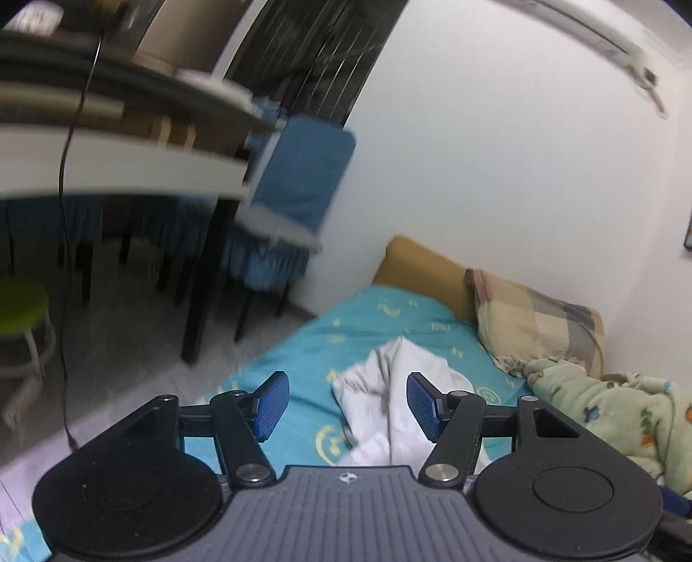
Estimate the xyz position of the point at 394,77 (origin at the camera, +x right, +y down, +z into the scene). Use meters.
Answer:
(0.209, -1.034, 1.215)

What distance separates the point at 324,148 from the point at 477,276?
2.825 feet

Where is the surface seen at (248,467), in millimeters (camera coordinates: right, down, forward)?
(-22, 36, 61)

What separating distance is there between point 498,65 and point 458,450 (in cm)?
163.3

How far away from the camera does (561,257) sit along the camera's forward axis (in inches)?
46.32

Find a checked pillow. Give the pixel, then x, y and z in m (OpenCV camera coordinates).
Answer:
[532, 320], at (0.661, 0.069, 1.025)

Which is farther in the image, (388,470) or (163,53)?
(163,53)

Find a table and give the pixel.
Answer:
(121, 172)

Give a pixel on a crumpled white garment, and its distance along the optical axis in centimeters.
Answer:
[389,389], 45.1 centimeters

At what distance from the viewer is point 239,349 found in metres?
1.14

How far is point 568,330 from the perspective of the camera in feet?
3.37

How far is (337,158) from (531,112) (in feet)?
3.02

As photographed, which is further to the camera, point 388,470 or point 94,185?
point 94,185

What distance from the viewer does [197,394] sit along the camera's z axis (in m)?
0.86

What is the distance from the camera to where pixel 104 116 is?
37.2cm

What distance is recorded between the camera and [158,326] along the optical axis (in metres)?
1.05

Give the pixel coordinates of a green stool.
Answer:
(21,307)

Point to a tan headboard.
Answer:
(424, 268)

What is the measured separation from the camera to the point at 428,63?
1.15 metres

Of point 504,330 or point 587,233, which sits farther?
point 587,233

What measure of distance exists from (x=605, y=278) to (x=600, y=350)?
0.36 m

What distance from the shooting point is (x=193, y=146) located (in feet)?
1.89

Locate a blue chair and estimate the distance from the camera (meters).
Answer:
(299,182), 1.374 meters
